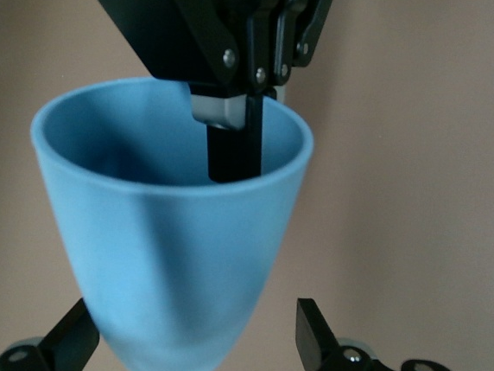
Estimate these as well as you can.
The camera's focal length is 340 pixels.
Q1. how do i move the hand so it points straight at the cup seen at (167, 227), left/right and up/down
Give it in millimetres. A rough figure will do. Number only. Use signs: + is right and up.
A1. (-6, 53)

